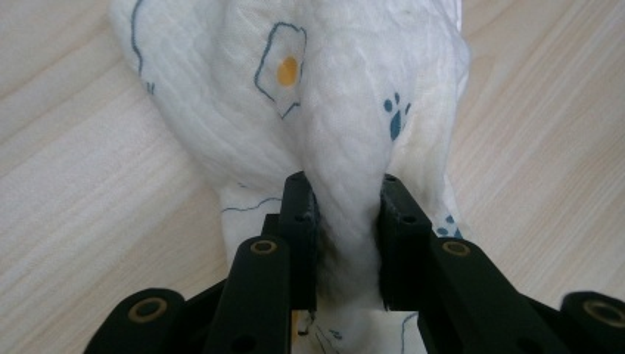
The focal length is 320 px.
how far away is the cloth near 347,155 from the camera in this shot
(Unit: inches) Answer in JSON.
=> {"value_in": 3.3}
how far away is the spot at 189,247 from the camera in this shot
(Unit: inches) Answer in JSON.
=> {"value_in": 5.4}
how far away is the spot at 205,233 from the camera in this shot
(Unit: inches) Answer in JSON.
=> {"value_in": 5.5}
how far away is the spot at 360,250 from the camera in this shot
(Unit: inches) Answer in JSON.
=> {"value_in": 3.4}
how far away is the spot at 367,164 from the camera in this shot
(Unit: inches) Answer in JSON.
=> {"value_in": 3.3}
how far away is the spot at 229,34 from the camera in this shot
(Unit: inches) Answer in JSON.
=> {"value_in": 4.2}
